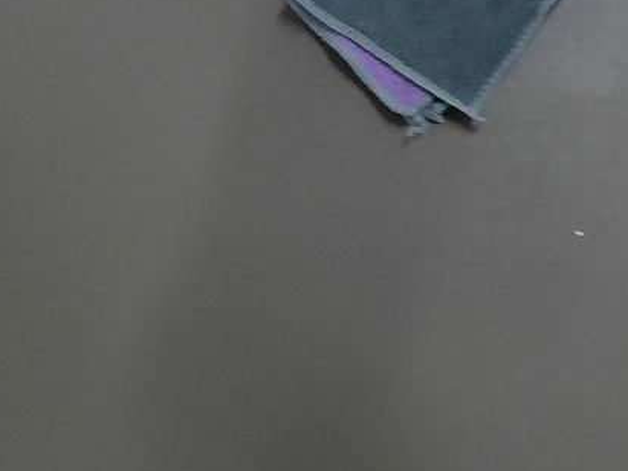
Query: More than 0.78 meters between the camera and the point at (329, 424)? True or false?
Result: false
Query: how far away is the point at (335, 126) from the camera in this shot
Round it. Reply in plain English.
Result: The estimated depth of the point at (335, 126) from the camera is 0.40 meters.
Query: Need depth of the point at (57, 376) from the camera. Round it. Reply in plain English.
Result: The camera sees the point at (57, 376) at a depth of 0.40 meters.
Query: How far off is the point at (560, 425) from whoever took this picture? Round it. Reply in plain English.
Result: In this image, the depth of the point at (560, 425) is roughly 0.36 meters.
